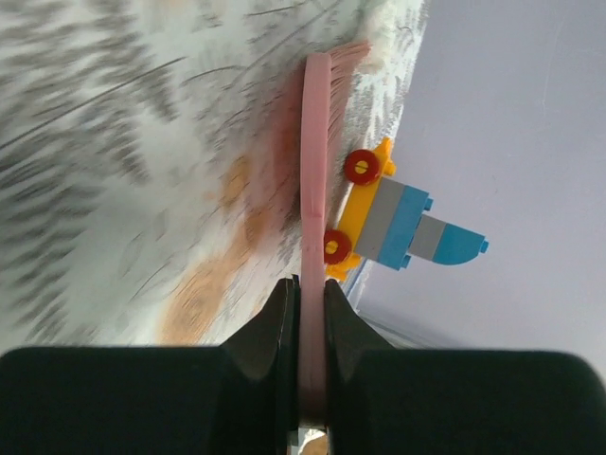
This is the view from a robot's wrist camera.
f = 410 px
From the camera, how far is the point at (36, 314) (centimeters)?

9.6

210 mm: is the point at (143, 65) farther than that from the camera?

no

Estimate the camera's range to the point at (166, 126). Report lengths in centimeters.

11.3

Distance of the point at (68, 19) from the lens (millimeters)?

78

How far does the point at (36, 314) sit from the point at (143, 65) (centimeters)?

6.4

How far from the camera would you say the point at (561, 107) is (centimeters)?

46.0

